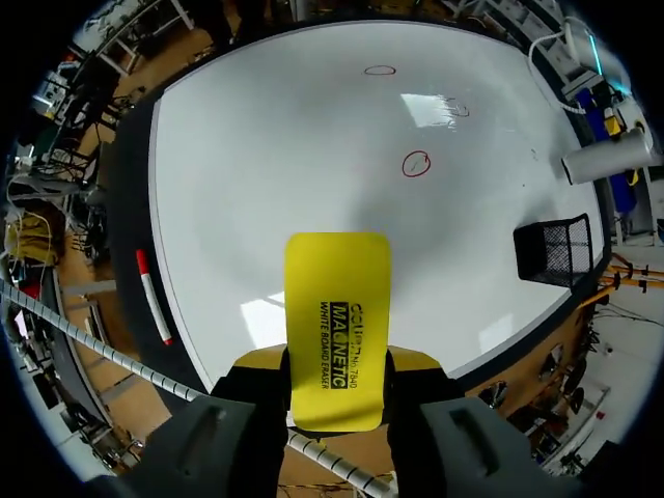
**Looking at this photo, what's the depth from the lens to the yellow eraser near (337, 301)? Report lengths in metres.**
0.090 m

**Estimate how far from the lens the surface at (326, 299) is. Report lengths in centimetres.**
9.0 cm

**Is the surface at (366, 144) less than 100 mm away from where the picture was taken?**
no

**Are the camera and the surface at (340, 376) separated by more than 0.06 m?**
yes

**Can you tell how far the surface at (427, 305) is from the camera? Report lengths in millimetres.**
225 mm

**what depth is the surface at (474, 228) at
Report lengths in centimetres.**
22.3 cm

